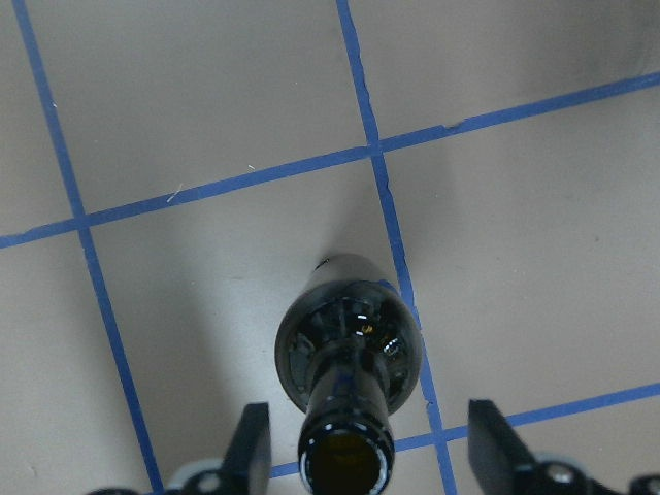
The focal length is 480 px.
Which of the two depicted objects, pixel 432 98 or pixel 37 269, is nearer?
pixel 432 98

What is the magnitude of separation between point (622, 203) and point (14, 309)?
49.4cm

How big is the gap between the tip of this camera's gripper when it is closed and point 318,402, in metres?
0.018

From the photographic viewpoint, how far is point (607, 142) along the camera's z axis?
0.363m

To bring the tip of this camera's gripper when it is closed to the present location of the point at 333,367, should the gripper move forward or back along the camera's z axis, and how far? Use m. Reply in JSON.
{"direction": "forward", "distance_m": 0.029}

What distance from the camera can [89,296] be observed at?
1.272 ft

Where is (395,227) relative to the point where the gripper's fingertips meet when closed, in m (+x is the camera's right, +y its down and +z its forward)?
(0.036, -0.073, 0.215)

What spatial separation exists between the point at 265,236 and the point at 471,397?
0.694 feet

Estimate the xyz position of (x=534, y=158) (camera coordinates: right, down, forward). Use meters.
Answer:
(0.152, -0.066, 0.365)

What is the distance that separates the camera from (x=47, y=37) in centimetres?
36.6

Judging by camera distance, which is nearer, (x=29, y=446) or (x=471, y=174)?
(x=471, y=174)

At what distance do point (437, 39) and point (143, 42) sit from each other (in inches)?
8.82

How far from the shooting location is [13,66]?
0.369m

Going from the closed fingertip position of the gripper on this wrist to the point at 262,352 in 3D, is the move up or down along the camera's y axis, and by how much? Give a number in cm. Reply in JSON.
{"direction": "down", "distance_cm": 2.8}

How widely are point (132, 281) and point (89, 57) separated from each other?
177mm

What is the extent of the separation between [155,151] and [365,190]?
0.550ft

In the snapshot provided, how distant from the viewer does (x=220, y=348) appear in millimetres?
389

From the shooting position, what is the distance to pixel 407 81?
0.362 meters

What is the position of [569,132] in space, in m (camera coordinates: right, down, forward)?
(0.178, -0.085, 0.363)

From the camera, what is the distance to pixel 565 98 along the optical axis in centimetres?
36.0

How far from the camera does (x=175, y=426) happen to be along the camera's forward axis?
0.398 meters

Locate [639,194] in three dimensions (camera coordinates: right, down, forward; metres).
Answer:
(0.234, -0.039, 0.366)

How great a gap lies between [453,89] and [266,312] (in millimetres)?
227

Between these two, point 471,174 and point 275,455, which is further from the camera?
point 275,455

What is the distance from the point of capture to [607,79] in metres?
0.358
